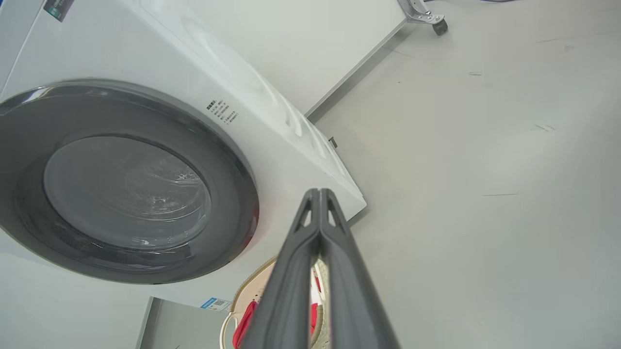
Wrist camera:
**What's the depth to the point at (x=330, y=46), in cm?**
92.3cm

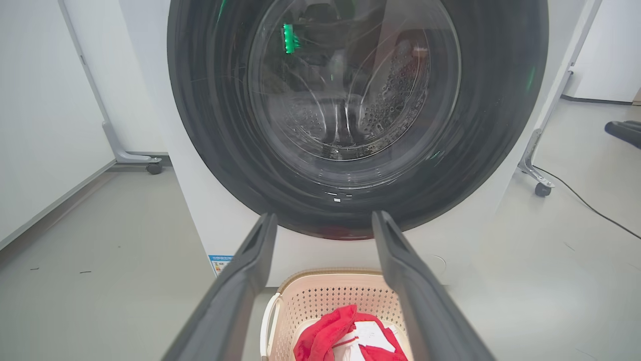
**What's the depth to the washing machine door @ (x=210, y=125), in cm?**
33.8cm

